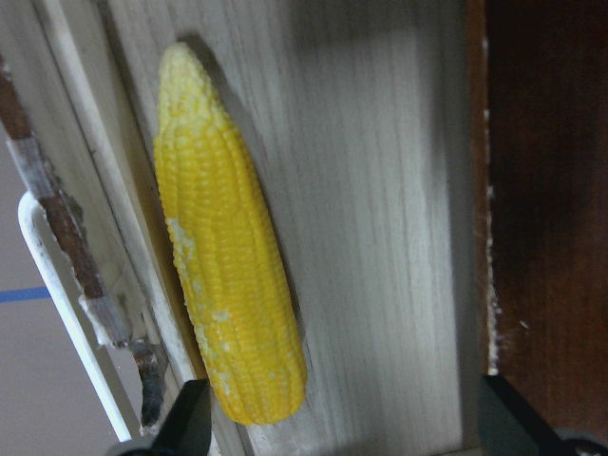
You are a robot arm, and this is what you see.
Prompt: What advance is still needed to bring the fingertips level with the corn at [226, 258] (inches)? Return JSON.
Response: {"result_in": 1}

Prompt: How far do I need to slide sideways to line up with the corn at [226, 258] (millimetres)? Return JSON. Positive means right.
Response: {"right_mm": -46}

